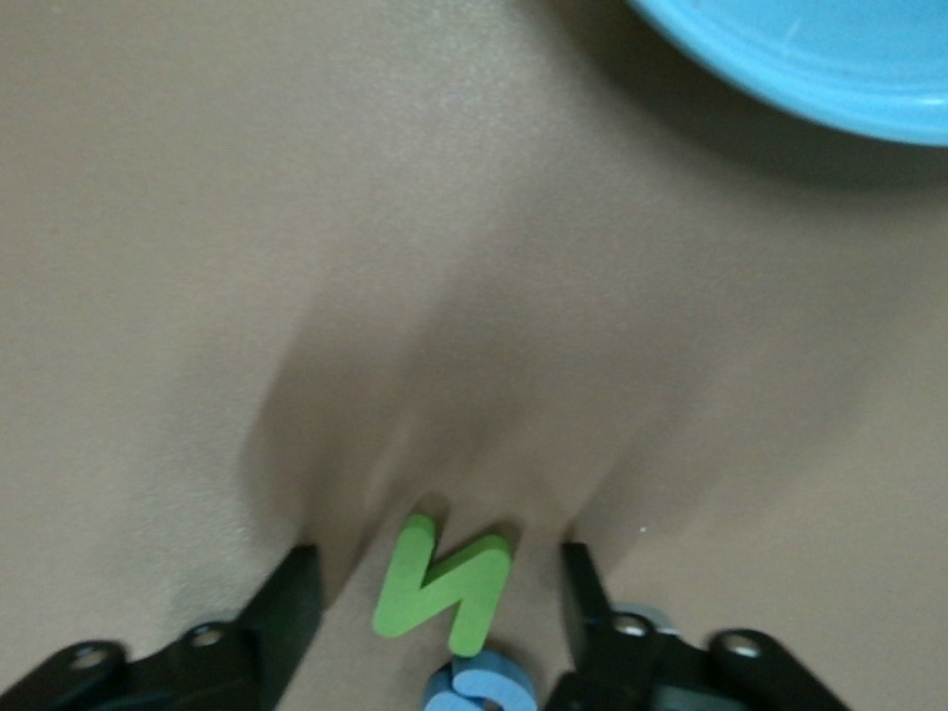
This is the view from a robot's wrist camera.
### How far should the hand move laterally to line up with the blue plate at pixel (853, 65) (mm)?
right: 93 mm

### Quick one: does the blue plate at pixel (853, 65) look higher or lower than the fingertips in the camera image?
higher

